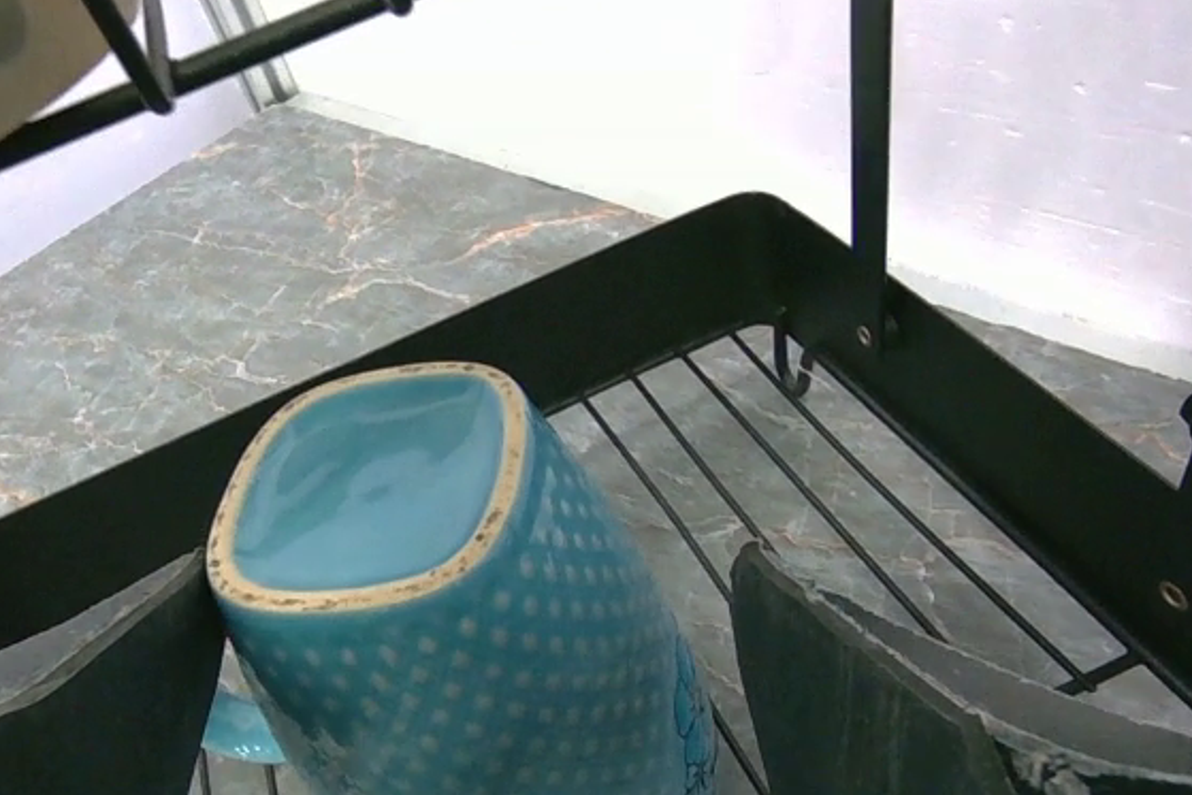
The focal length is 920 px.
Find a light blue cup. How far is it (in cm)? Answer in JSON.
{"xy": [468, 666], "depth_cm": 11.4}
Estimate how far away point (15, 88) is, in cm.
7.6
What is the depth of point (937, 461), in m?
0.238
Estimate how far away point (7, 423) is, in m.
0.438
